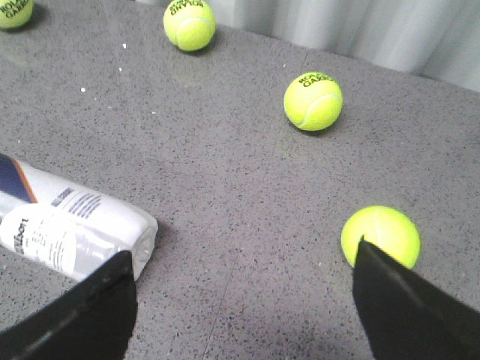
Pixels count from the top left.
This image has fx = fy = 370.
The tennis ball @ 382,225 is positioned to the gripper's right.
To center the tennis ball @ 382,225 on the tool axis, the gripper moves 12.2 centimeters to the right and 8.4 centimeters down.
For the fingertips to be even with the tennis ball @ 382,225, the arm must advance 18.1 centimeters.
